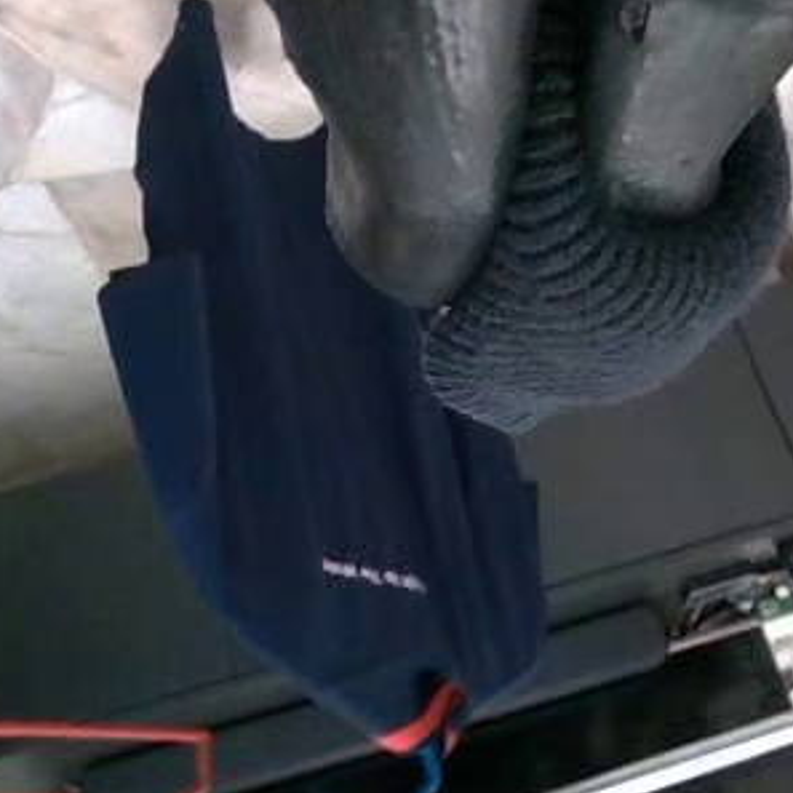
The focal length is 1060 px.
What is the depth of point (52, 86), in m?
1.084
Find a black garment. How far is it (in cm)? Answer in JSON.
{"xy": [353, 524], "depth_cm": 77.4}
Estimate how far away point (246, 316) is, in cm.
77.6
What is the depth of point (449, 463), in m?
0.888
